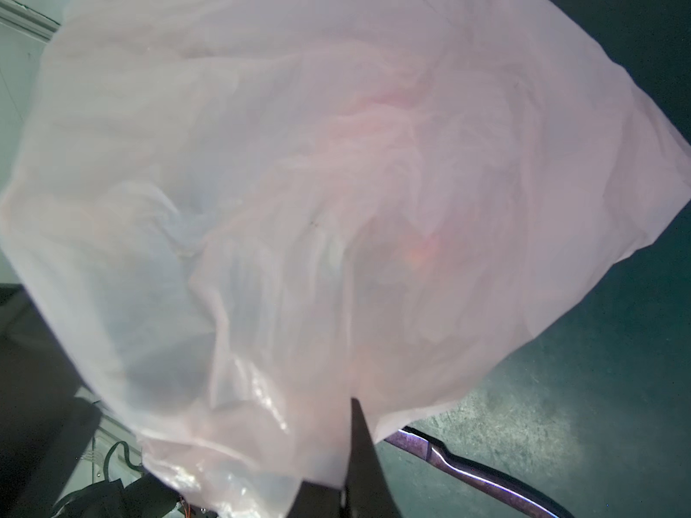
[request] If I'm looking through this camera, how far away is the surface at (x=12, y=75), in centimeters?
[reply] Approx. 52.9 cm
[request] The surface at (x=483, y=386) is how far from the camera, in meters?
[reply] Approx. 0.258 m
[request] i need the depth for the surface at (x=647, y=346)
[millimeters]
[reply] Approx. 208 mm
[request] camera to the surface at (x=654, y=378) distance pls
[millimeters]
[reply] Approx. 206 mm
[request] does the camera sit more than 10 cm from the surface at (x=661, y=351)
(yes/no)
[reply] Yes
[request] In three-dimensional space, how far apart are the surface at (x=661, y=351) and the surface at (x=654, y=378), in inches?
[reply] Approx. 0.7 in
